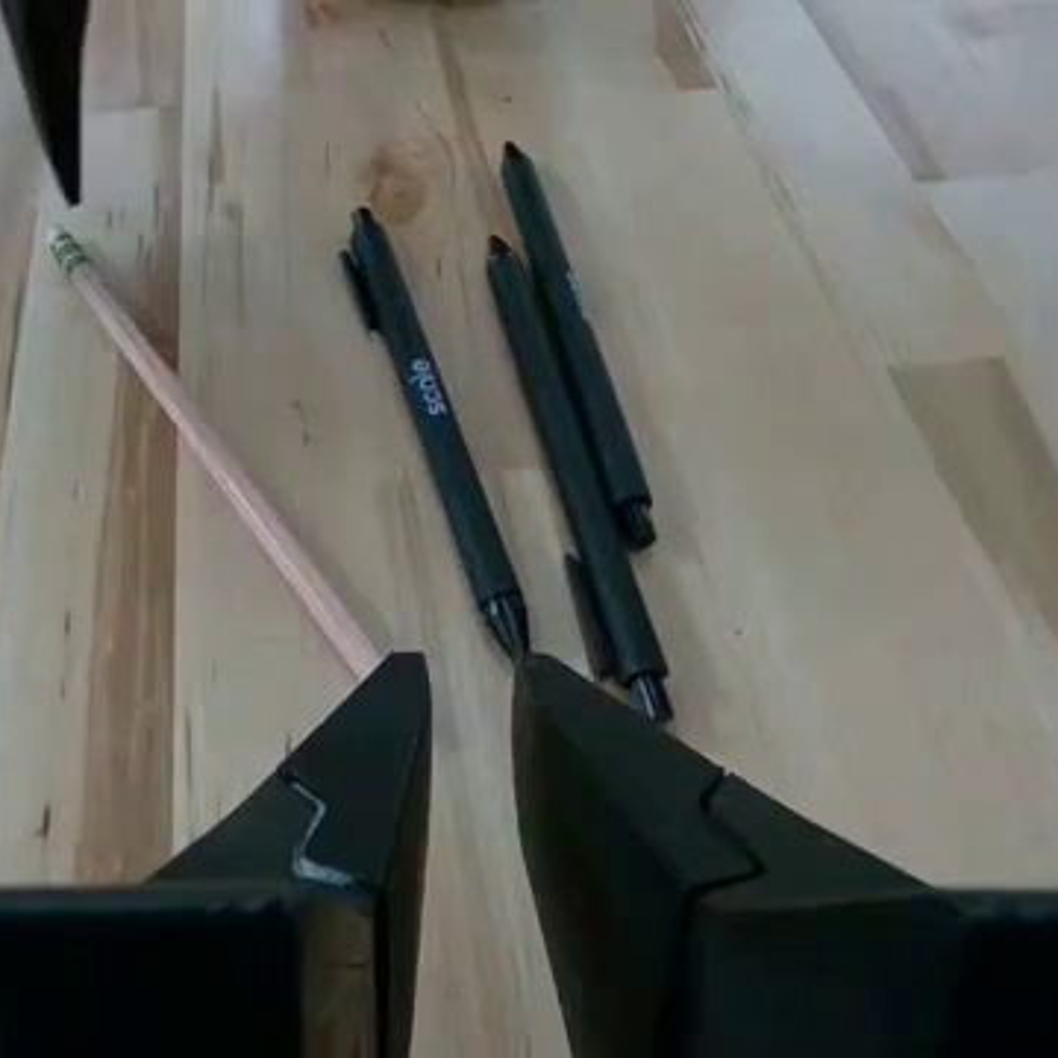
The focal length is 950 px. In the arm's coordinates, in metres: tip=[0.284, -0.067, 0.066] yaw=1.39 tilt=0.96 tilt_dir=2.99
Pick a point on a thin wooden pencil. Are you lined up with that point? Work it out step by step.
Thin wooden pencil: pixel (148, 365)
Going straight down, the gripper lands at: (475, 881)
Gap right in the image ≈ -0.079 m
Gap up in the image ≈ 0.130 m
Image right, in the arm's axes = (cos(yaw), sin(yaw)) = (cos(1.39), sin(1.39)) = (0.180, 0.984)
Image up, in the arm's axes = (-sin(yaw), cos(yaw)) = (-0.984, 0.180)
Move = gap right · image right + gap up · image up = -0.079 · (0.180, 0.984) + 0.130 · (-0.984, 0.180) = (-0.142, -0.054) m
New position = tip + move = (0.284, -0.067) + (-0.142, -0.054) = (0.142, -0.121) m
Distance to move = √((-0.142)² + (-0.054)²) = 0.152 m
Lined up (within 0.02 m)? 0.152 ≥ 0.02, so no
